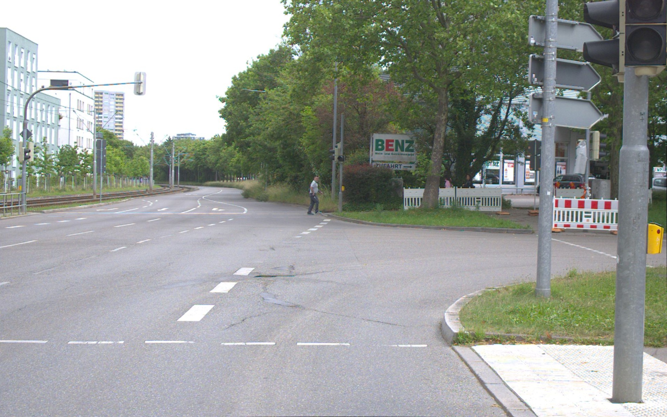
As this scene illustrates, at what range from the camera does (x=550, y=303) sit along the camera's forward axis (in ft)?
44.4

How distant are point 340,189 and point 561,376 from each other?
53.0m

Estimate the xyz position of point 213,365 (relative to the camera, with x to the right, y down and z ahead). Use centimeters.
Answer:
(-99, 134, 1000)

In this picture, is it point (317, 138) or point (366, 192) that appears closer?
point (366, 192)

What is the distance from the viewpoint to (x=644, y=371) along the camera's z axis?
31.8ft

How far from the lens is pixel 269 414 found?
7.93 meters

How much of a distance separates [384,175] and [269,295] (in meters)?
38.2

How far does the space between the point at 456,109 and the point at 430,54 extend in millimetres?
2852

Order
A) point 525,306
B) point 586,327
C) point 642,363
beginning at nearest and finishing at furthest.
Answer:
point 642,363 < point 586,327 < point 525,306

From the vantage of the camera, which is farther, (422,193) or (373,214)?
(422,193)

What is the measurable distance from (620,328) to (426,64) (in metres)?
34.1

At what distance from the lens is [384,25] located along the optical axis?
48.8 meters

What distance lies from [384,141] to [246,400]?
47.1m

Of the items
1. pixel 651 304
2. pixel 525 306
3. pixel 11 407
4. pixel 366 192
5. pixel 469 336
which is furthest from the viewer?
pixel 366 192

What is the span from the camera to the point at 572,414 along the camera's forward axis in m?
7.75

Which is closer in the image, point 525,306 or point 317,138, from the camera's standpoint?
point 525,306

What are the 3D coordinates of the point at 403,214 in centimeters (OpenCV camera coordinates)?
(280, 41, 4611)

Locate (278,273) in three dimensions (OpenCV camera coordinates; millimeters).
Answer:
(-853, 1111, 19160)

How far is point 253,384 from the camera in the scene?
29.8 feet

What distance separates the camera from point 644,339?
36.8 ft

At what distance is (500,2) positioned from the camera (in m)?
38.8

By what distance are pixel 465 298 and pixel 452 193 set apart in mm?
33907

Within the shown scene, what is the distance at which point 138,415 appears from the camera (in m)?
7.88
